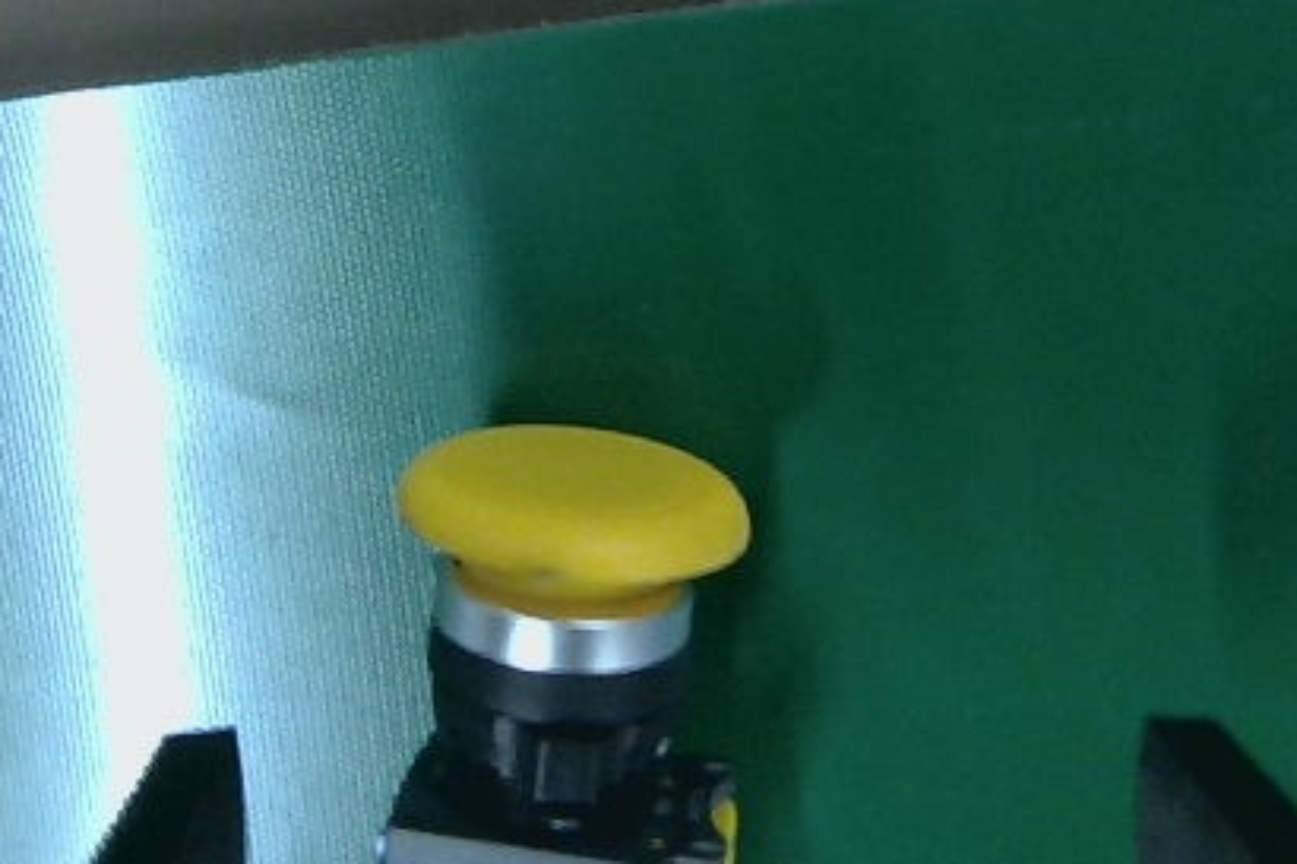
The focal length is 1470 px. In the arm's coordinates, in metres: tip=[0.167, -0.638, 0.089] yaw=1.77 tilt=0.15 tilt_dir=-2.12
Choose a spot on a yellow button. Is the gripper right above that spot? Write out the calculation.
Yellow button: pixel (555, 520)
Where the gripper would land: (685, 718)
Offset right in the image ≈ -0.013 m
Offset up in the image ≈ 0.025 m
Image right, in the arm's axes = (cos(yaw), sin(yaw)) = (cos(1.77), sin(1.77)) = (-0.198, 0.980)
Image up, in the arm's axes = (-sin(yaw), cos(yaw)) = (-0.980, -0.198)
Move = offset right * image right + offset up * image up = -0.013 * (-0.198, 0.980) + 0.025 * (-0.980, -0.198) = (-0.022, -0.018) m
Target = tip + move = (0.167, -0.638) + (-0.022, -0.018) = (0.145, -0.656) m
Distance to move = sqrt((-0.022)^2 + (-0.018)^2) = 0.028 m
Lined up (within 0.02 m)? 0.028 >= 0.02, so no
